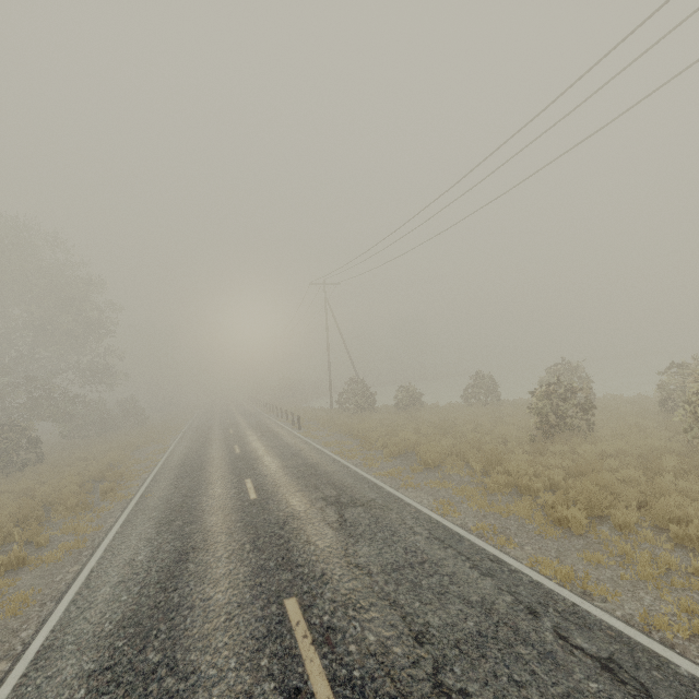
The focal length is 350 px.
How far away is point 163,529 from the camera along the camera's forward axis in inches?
351

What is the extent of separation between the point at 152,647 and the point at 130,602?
60.5 inches

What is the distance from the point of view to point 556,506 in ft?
24.7

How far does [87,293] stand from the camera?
28438mm

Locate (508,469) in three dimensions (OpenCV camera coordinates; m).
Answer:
(4.49, 3.38, 9.87)

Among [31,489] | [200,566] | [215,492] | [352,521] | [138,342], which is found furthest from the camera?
[138,342]

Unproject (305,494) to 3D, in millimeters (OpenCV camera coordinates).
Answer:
(-1284, 4202, 10148)

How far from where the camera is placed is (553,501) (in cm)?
777

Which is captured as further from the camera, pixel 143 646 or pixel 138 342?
pixel 138 342

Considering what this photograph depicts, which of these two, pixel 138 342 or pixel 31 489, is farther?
pixel 138 342

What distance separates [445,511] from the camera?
824 cm

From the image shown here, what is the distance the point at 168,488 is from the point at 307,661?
10320 millimetres

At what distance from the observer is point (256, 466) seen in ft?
45.7

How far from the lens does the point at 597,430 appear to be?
1436cm

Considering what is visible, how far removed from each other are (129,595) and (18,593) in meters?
2.71

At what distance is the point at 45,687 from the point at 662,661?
735 centimetres

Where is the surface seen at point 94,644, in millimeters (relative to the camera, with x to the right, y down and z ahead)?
(-3683, 4266, 5047)

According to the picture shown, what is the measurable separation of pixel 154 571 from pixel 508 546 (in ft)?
22.6

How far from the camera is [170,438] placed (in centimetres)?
2694

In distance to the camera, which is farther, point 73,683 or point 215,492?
point 215,492

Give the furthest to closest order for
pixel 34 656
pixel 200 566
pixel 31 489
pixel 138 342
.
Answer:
pixel 138 342 > pixel 31 489 > pixel 200 566 > pixel 34 656

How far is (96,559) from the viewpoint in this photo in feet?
25.7
